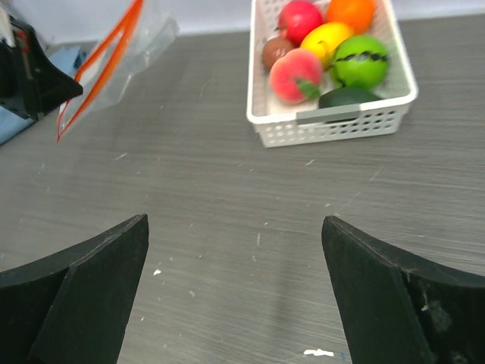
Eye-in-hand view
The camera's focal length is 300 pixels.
The distance of the peach at (295, 75) from the green fruit at (359, 64) is about 9 cm.
The depth at the peach at (295, 75) is 44 cm.
The peach at (295, 75) is approximately 8 cm in width.
